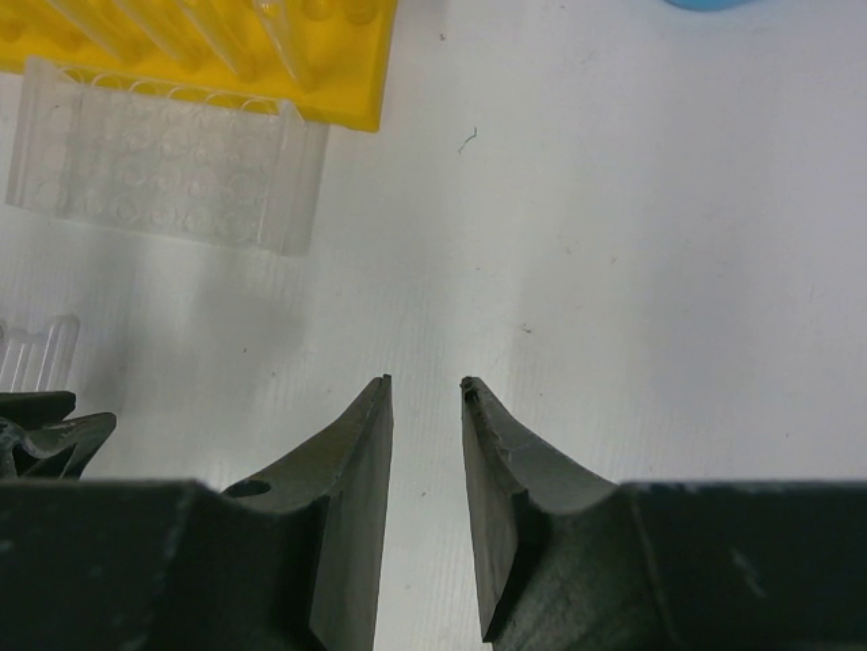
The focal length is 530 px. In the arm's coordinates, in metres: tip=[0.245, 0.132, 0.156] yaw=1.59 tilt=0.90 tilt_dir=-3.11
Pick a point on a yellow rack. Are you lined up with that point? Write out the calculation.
Yellow rack: pixel (317, 41)
Where the gripper would land if lowered vertically: (429, 359)
Offset right in the image ≈ -0.060 m
Offset up in the image ≈ 0.170 m
Image right, in the arm's axes = (cos(yaw), sin(yaw)) = (cos(1.59), sin(1.59)) = (-0.019, 1.000)
Image up, in the arm's axes = (-sin(yaw), cos(yaw)) = (-1.000, -0.019)
Move = offset right × image right + offset up × image up = -0.060 × (-0.019, 1.000) + 0.170 × (-1.000, -0.019) = (-0.169, -0.063) m
Target = tip + move = (0.245, 0.132) + (-0.169, -0.063) = (0.076, 0.069) m
Distance to move = √((-0.169)² + (-0.063)²) = 0.180 m
Lined up (within 0.02 m)? 0.180 ≥ 0.02, so no
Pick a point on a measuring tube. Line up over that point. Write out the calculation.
Measuring tube: pixel (241, 67)
Where the gripper would land if lowered vertically: (429, 359)
Offset right in the image ≈ -0.096 m
Offset up in the image ≈ 0.151 m
Image right, in the arm's axes = (cos(yaw), sin(yaw)) = (cos(1.59), sin(1.59)) = (-0.019, 1.000)
Image up, in the arm's axes = (-sin(yaw), cos(yaw)) = (-1.000, -0.019)
Move = offset right × image right + offset up × image up = -0.096 × (-0.019, 1.000) + 0.151 × (-1.000, -0.019) = (-0.149, -0.099) m
Target = tip + move = (0.245, 0.132) + (-0.149, -0.099) = (0.096, 0.033) m
Distance to move = √((-0.149)² + (-0.099)²) = 0.179 m
Lined up before the move (within 0.02 m)? 0.179 ≥ 0.02, so no
